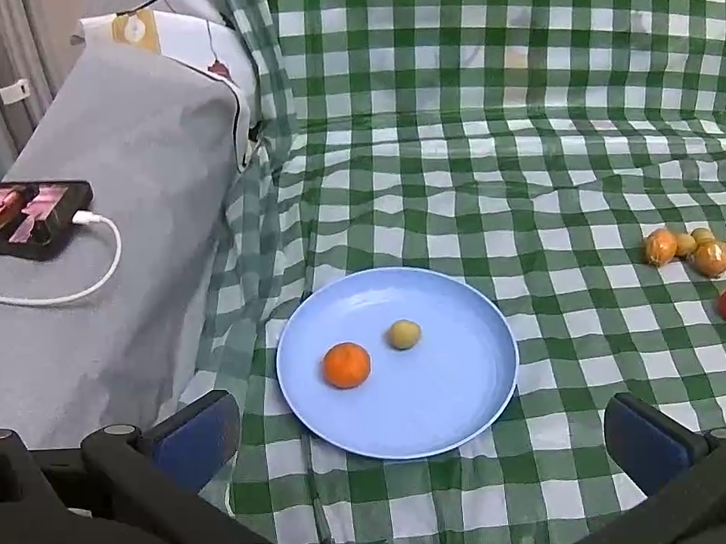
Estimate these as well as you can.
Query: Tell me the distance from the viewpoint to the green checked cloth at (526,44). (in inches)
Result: roughly 27.7in
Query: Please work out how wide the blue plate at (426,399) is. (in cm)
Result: roughly 19.3cm
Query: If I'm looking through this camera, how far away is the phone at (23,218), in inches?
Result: roughly 13.1in
